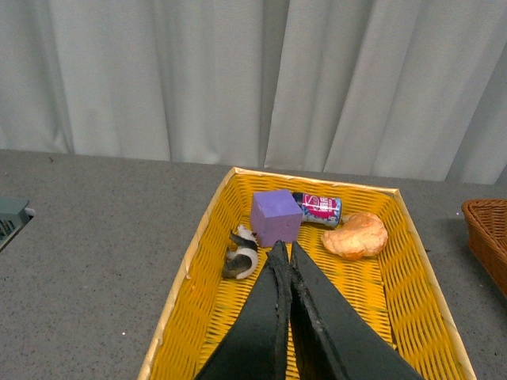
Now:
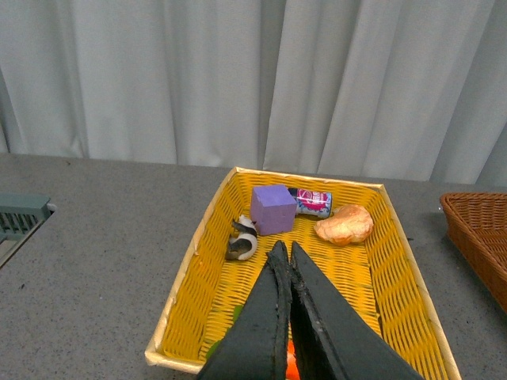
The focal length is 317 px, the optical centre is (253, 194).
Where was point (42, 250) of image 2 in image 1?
[16, 265]
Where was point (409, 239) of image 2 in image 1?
[426, 251]
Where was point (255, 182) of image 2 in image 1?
[256, 185]
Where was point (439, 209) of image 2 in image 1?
[457, 214]
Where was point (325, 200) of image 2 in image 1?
[333, 207]
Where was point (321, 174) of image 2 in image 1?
[327, 173]
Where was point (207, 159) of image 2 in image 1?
[203, 156]
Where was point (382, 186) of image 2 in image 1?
[397, 191]
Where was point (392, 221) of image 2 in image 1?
[410, 234]
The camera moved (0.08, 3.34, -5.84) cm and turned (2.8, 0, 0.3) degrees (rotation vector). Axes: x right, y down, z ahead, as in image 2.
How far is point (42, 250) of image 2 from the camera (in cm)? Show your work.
Match in image 1: (16, 265)
Lens distortion: small
Corrected for the turn = (16, 265) rotated by (-2.8, 0, -0.3) degrees = (13, 283)
Disparity in y = 283 − 250 = 33 px
Pixels from centre = 283 − 194 = 89 px
Depth = (focal length × move down − pixels from centre × move ahead) / disparity = (317 × 3.34 − 89 × (-5.84)) / 33 = (1058.78 − (-519.76)) / 33 = 1578.54 / 33 = 47.8 cm
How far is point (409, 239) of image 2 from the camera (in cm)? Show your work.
Match in image 1: (426, 251)
Lens distortion: small
Corrected for the turn = (426, 251) rotated by (-2.8, 0, -0.3) degrees = (428, 266)
Disparity in y = 266 − 239 = 27 px
Pixels from centre = 266 − 194 = 72 px
Depth = (focal length × move down − pixels from centre × move ahead) / disparity = (317 × 3.34 − 72 × (-5.84)) / 27 = (1058.78 − (-420.48)) / 27 = 1479.26 / 27 = 54.8 cm
